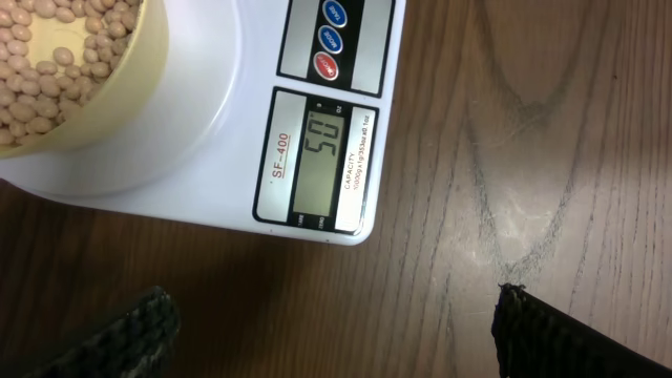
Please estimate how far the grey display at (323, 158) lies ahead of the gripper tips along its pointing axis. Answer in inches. Roughly 3.7 inches.
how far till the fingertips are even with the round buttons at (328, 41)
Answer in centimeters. Around 12.4 centimeters to go.
